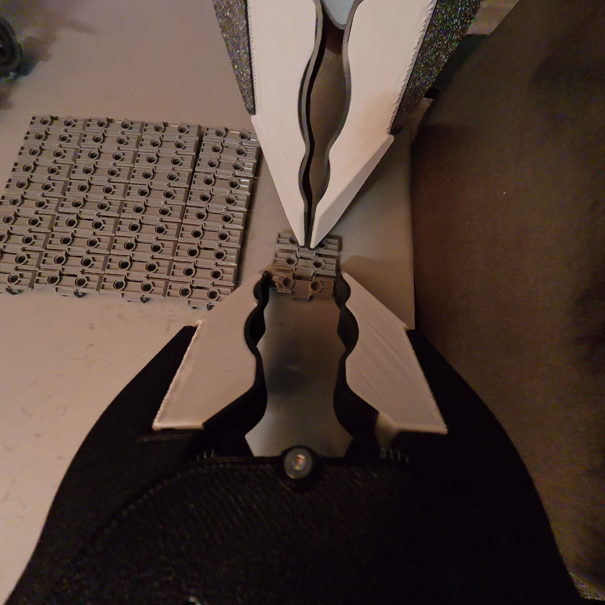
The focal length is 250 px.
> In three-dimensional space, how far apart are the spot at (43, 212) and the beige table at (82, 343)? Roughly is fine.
9 cm
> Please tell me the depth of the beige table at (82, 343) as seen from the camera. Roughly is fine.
15 cm
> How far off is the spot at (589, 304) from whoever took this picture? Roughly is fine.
11 cm
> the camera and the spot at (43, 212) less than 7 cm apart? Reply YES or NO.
NO
